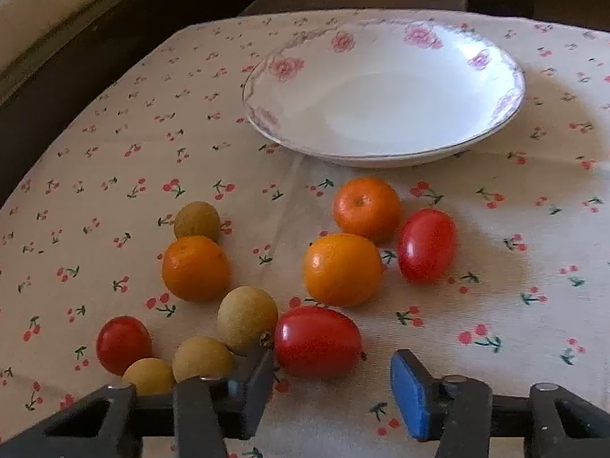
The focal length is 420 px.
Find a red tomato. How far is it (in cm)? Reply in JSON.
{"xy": [315, 342], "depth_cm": 16.5}
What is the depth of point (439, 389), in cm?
9.8
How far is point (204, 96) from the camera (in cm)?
33.1
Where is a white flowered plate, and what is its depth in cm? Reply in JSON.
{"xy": [378, 92], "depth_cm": 28.8}
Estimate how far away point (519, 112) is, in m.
0.264
